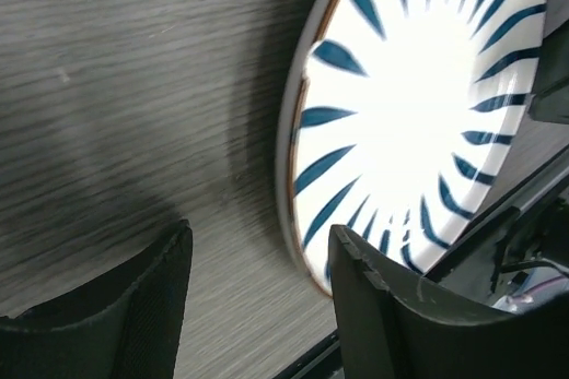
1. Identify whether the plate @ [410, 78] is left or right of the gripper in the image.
My answer: right.
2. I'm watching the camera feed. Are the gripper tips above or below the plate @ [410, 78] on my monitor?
In the image, the gripper tips are below the plate @ [410, 78].
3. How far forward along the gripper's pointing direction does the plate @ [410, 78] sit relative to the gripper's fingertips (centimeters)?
8 centimeters more.
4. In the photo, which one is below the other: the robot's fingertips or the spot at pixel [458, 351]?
In the photo, the spot at pixel [458, 351] is below the robot's fingertips.
